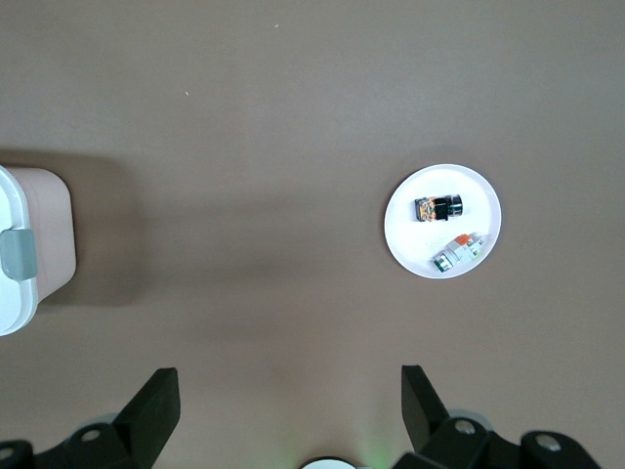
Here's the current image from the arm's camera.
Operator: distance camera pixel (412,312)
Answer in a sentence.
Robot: I'd estimate 64.9 centimetres.
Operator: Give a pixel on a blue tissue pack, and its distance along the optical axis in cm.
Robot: I can't tell, because I don't see any blue tissue pack.
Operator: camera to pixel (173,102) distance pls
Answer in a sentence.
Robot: Pixel (173,102) sits about 57.8 centimetres away.
